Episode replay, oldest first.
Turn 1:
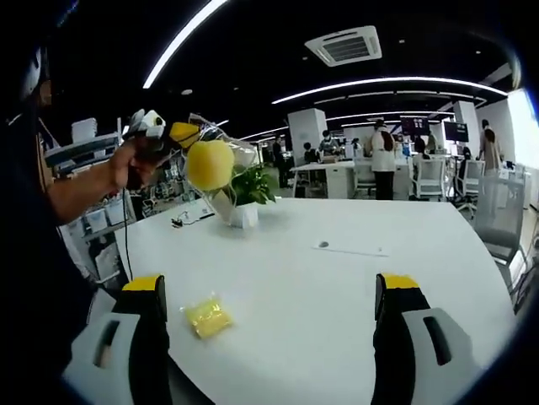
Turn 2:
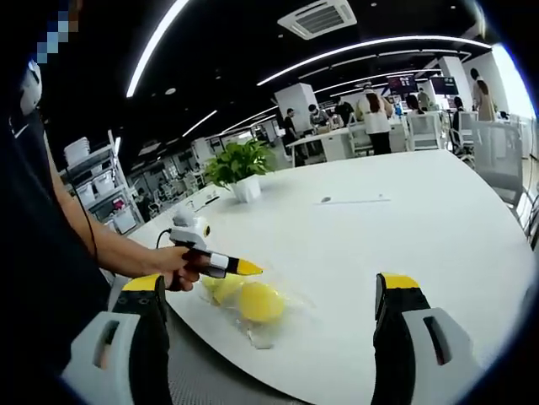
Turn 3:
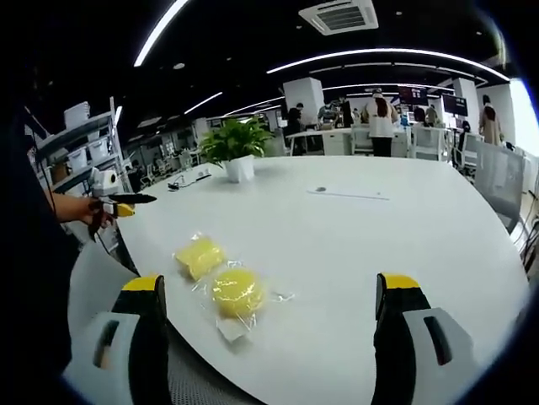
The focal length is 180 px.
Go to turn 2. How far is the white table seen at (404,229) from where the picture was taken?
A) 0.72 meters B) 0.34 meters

B

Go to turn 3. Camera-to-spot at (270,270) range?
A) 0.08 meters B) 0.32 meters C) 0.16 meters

B

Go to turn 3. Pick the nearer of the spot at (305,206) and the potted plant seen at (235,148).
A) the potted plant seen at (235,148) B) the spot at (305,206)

B

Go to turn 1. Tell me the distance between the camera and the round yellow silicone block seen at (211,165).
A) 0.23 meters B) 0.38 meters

A

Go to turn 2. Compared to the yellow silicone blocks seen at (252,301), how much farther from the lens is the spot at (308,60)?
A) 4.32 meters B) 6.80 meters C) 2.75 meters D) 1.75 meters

C

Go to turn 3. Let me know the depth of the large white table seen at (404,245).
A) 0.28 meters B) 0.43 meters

A

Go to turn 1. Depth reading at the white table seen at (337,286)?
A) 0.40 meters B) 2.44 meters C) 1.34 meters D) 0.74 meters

A

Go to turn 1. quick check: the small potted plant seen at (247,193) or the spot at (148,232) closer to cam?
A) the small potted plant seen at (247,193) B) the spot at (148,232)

A

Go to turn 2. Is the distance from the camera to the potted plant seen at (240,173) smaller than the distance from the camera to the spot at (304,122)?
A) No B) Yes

B

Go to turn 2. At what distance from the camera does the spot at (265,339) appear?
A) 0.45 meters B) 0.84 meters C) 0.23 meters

C

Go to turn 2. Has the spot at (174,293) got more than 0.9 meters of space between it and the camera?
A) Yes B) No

B

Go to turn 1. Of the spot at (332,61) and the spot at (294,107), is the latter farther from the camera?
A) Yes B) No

A

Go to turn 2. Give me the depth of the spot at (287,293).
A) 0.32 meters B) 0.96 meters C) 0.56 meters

A

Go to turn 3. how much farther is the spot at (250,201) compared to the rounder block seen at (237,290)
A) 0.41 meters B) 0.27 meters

A

